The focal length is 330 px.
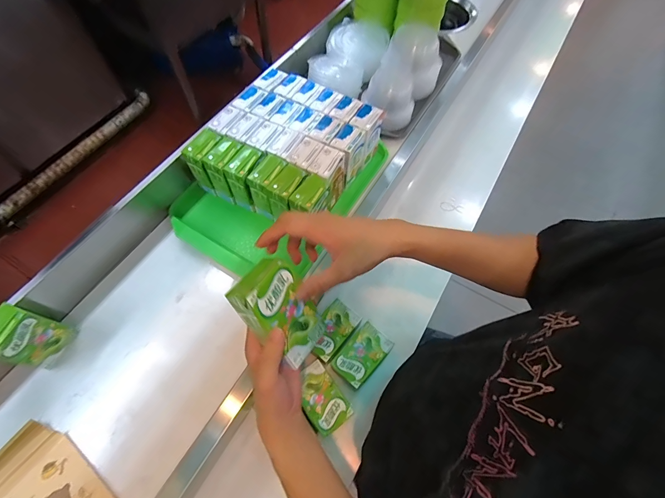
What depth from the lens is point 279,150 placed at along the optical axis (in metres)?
0.572

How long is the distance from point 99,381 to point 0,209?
4.879ft

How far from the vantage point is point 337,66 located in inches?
29.21

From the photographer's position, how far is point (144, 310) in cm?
54.2

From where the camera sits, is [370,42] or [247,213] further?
[370,42]

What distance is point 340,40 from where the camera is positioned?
784mm

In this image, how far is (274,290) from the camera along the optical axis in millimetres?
343

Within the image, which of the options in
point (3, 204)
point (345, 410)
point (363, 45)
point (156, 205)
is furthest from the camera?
point (3, 204)

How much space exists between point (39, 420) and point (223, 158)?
0.473m

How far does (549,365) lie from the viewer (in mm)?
245

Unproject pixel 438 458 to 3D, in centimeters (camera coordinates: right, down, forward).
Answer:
(9.3, 18.5, 28.8)

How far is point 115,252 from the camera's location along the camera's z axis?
23.85 inches

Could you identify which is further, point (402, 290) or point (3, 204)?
point (3, 204)

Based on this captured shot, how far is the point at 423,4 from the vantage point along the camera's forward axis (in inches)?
29.72

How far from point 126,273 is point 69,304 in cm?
10.4

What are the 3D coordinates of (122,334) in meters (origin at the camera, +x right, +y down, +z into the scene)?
(-0.337, 0.137, 0.526)

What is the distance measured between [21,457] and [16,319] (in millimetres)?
192

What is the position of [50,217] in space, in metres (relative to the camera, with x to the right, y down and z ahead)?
(-1.359, -0.154, 1.584)

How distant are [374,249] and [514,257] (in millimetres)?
170

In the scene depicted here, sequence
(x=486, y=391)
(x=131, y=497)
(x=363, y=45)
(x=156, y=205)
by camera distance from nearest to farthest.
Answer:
(x=486, y=391), (x=131, y=497), (x=156, y=205), (x=363, y=45)

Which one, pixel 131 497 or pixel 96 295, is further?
pixel 96 295

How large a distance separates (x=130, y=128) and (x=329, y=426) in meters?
1.851

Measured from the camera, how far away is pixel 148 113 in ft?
5.749
